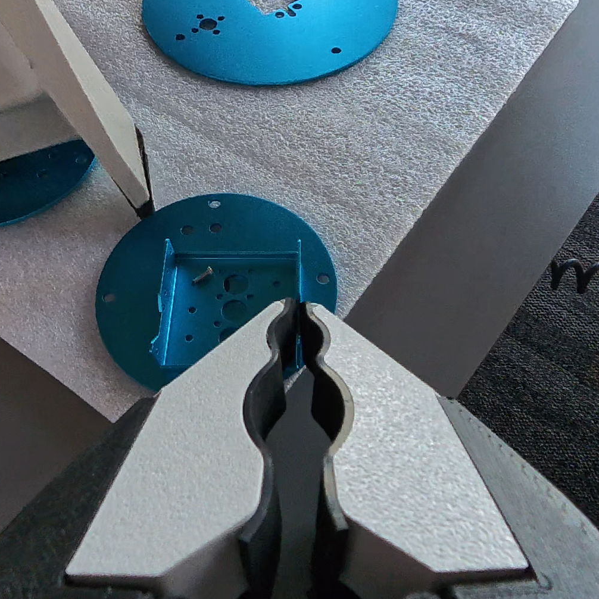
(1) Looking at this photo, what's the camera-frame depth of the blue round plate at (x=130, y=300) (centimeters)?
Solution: 16.0cm
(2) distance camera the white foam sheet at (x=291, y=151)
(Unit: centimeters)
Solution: 19.6cm
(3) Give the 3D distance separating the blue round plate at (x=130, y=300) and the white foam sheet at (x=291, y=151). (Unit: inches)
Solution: 3.4in
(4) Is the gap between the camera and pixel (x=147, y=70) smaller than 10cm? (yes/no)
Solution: No
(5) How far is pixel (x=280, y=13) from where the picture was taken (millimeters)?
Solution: 238mm
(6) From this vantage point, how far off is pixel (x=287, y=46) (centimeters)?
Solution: 22.5cm
